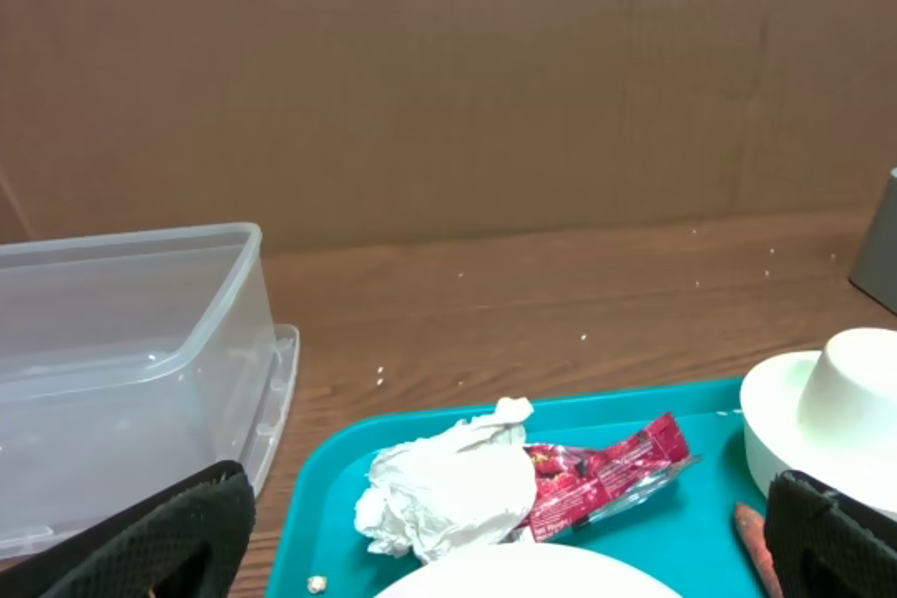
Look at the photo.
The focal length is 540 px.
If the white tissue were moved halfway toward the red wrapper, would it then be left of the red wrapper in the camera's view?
Yes
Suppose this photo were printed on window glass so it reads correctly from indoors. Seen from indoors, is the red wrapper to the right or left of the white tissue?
Right
